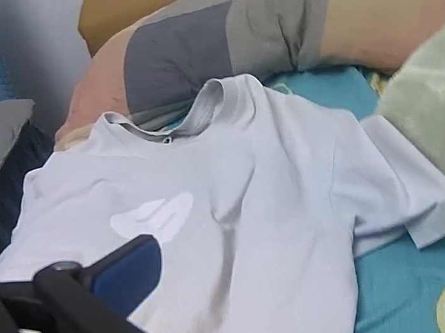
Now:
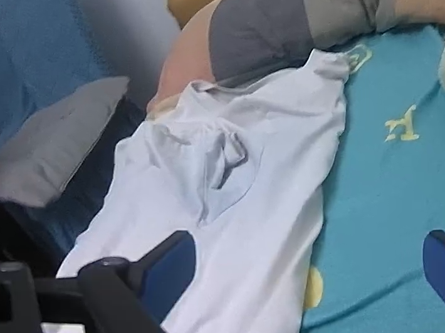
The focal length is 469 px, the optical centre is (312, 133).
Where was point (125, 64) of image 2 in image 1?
[29, 86]
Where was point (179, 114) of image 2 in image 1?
[92, 146]
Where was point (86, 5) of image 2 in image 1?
out of view
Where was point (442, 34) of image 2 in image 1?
[366, 78]
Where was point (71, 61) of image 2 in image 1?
out of view
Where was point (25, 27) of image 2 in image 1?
out of view
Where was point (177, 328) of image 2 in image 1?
out of view
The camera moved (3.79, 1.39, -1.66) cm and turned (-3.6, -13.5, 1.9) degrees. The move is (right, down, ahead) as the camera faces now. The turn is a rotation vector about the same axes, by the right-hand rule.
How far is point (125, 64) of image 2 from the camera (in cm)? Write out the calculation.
In image 1: (29, 86)
Lens distortion: too large to triangulate
Depth ≈ 132.9 cm
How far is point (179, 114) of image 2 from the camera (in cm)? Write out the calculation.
In image 1: (92, 146)
Lens distortion: too large to triangulate
Depth ≈ 59.7 cm
